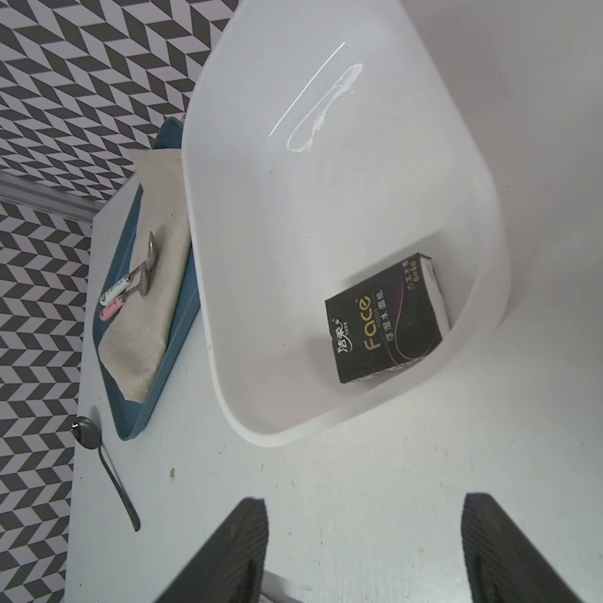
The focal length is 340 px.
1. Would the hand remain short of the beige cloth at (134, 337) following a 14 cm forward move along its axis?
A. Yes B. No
A.
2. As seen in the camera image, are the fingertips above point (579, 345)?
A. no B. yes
A.
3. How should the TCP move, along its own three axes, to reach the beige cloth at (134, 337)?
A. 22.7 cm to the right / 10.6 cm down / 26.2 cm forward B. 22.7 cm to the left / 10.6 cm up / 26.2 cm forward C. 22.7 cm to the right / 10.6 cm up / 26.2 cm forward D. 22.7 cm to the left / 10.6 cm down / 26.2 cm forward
D.
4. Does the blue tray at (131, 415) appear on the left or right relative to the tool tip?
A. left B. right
A.
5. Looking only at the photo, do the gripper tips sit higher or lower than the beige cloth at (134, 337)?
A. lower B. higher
A.
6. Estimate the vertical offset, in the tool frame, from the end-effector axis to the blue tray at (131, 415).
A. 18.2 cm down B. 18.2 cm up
A.
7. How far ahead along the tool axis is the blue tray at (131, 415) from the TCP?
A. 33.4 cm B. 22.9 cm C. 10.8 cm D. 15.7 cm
B.
